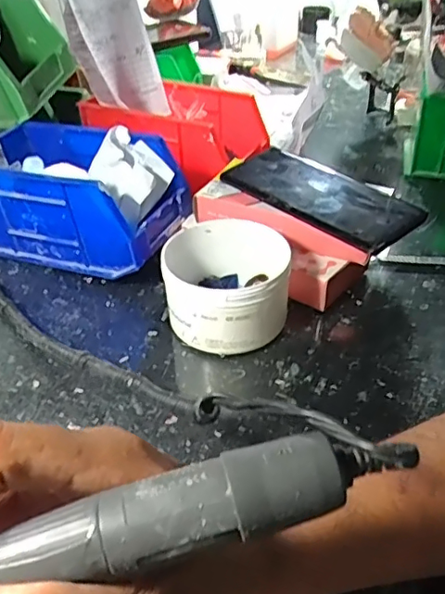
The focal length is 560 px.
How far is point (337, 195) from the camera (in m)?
0.451
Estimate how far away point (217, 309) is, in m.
0.389
